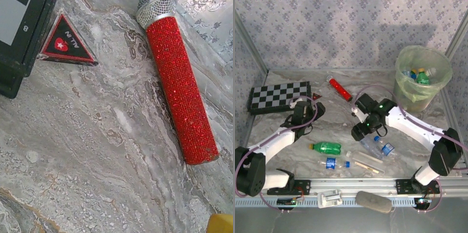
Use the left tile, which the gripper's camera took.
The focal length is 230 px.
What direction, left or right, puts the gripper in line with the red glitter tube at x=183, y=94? Right.
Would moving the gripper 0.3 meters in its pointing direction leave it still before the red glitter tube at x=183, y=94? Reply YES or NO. NO
